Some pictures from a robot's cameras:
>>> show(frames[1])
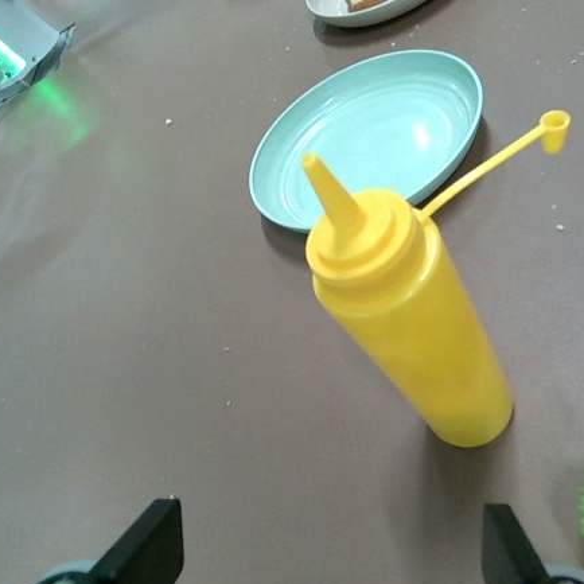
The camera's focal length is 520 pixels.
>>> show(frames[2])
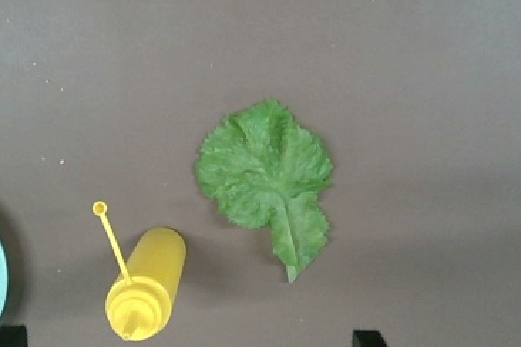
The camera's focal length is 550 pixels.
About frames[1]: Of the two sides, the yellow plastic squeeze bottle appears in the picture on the right.
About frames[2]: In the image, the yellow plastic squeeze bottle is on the left.
